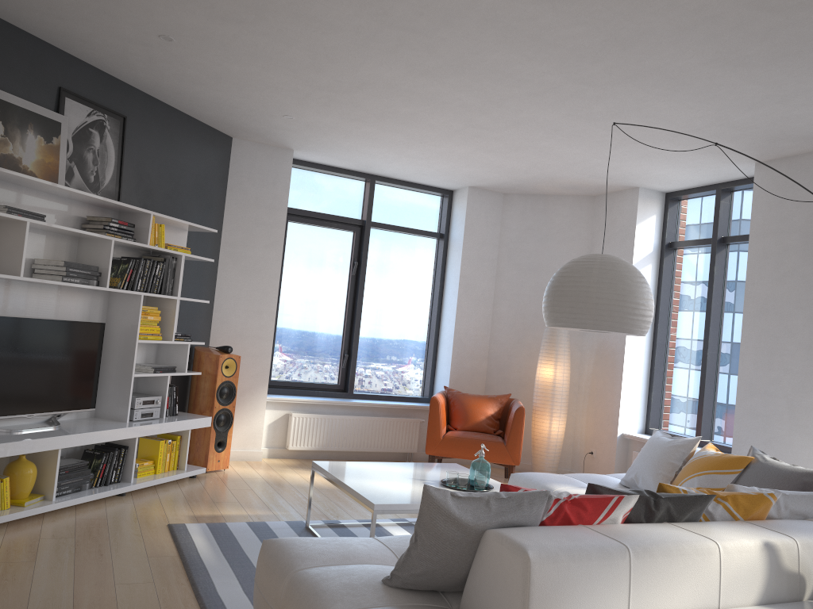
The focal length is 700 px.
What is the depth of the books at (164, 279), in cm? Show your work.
Edge pixels: (160, 255), (160, 293)
True size ≈ 30.0 cm
Size in pixels = 293 − 255 = 38 px
Depth = focal length × true size / size in pixels = 700 × 30.0 / 38 = 552.6 cm
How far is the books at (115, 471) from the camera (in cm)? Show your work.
Edge pixels: (106, 442), (116, 482)
True size ≈ 29.7 cm
Size in pixels = √((116 − 106)² + (482 − 442)²) = 41 px
Depth = focal length × true size / size in pixels = 700 × 29.7 / 41 = 507.1 cm
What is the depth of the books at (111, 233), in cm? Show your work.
Edge pixels: (81, 228), (135, 239)
True size ≈ 38.8 cm
Size in pixels = √((135 − 81)² + (239 − 228)²) = 55 px
Depth = focal length × true size / size in pixels = 700 × 38.8 / 55 = 493.8 cm
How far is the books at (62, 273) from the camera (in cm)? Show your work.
Edge pixels: (31, 266), (100, 275)
True size ≈ 46.5 cm
Size in pixels = √((100 − 31)² + (275 − 266)²) = 70 px
Depth = focal length × true size / size in pixels = 700 × 46.5 / 70 = 465.0 cm
